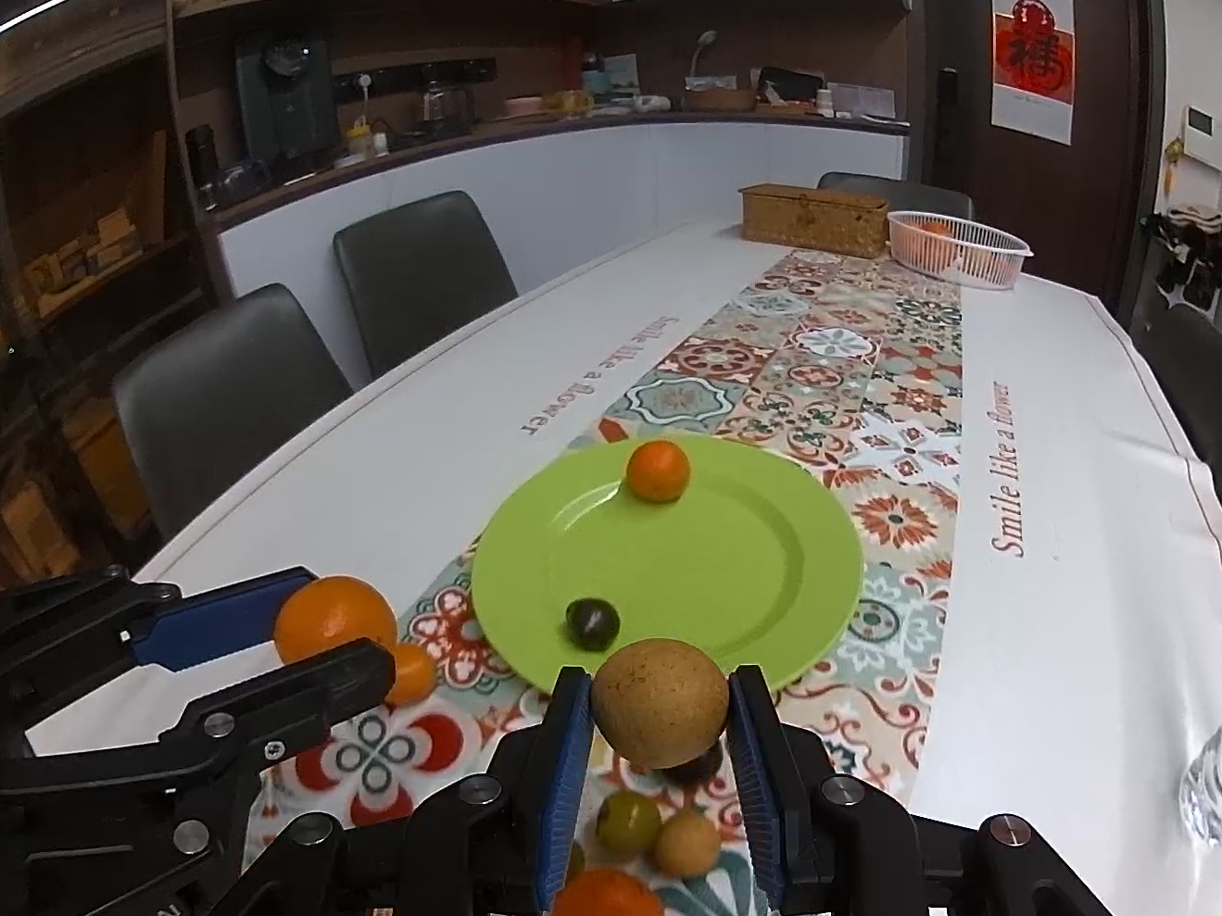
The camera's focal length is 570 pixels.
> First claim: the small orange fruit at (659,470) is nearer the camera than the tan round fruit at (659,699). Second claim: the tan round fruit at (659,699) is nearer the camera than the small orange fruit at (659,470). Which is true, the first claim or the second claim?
the second claim
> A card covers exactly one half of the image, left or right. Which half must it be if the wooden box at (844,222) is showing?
left
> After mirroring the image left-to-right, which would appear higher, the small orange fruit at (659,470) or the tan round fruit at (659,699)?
the small orange fruit
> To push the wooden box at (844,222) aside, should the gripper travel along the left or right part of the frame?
right
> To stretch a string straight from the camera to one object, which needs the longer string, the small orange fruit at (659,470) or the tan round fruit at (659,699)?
the small orange fruit
